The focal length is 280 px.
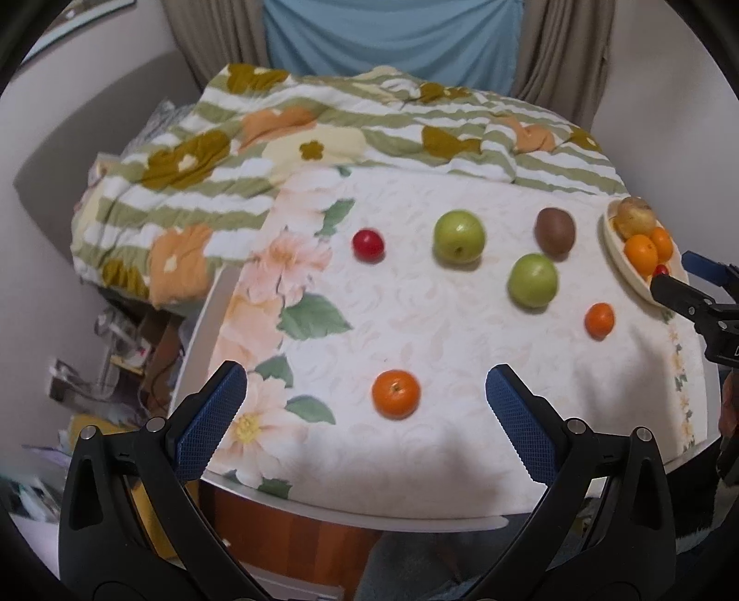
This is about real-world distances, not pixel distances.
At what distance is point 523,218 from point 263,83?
0.957m

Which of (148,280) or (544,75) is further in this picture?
(544,75)

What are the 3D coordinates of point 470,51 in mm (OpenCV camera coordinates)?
(521, -1175, 1022)

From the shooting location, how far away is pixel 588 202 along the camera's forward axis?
1.180 feet

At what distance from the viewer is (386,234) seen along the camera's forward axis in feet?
1.014

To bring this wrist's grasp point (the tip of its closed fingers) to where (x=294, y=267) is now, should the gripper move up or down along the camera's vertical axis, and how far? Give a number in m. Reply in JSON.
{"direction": "up", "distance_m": 0.050}

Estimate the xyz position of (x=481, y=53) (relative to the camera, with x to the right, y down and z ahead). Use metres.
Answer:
(0.578, -1.171, 1.016)

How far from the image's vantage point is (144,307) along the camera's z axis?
850mm

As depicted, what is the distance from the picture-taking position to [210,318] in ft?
0.752

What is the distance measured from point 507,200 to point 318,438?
35.4 centimetres

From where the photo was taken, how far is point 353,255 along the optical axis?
0.295 m

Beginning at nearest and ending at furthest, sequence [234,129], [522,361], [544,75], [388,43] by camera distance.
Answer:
[522,361] → [234,129] → [544,75] → [388,43]

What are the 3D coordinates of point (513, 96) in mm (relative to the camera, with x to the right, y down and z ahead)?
(769, -981, 1120)

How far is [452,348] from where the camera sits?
237mm

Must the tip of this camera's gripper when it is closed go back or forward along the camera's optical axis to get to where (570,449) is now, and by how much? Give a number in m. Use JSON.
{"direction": "back", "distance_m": 0.078}

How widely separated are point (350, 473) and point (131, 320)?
1.185 meters

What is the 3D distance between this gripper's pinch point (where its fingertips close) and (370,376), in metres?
0.106

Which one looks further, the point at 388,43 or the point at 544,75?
the point at 388,43

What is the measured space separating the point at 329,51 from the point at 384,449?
1.629 meters

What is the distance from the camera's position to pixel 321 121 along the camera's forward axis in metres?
0.790

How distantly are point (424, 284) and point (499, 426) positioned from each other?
0.495ft

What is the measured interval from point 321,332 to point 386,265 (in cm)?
9.4

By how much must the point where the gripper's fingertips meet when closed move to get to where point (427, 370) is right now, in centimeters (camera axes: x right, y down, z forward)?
(5.0, 3.9, 9.8)

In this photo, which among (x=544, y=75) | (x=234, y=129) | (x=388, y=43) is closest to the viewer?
(x=234, y=129)

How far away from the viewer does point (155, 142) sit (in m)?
0.686

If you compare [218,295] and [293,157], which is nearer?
[218,295]

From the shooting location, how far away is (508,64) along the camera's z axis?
3.318 ft
